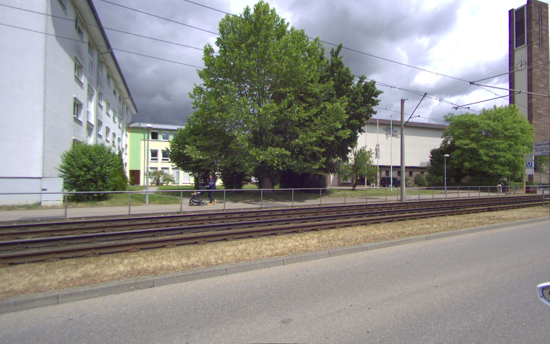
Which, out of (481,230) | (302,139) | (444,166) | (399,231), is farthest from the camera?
(444,166)

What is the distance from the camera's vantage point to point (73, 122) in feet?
61.6

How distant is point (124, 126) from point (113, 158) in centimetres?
3143

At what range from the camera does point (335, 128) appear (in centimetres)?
1974

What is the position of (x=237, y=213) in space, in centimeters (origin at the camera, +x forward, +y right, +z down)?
(1258, -178, 169)

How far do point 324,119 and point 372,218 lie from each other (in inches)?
352

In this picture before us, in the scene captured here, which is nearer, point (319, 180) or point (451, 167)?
point (319, 180)

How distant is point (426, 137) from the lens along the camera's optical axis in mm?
70416

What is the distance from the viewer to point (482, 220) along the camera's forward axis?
9338 mm

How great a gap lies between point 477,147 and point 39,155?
4304cm

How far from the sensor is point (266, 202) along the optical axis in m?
15.9

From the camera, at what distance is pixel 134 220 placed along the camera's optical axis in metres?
8.98

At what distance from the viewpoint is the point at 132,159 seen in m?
43.5

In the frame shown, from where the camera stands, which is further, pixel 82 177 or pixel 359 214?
pixel 82 177

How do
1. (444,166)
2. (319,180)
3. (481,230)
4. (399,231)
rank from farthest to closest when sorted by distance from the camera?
(444,166), (319,180), (481,230), (399,231)

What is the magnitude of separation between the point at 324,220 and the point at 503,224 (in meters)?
5.42

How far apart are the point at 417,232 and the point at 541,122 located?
6934cm

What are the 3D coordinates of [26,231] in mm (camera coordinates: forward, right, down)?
(7634, -6783, 1494)

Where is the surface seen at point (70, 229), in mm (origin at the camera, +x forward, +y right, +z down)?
(8113, -5946, 1530)

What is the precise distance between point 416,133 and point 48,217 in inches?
2909

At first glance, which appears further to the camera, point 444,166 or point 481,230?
point 444,166

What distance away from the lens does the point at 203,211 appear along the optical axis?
11683 millimetres

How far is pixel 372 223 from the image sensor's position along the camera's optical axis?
9.30m
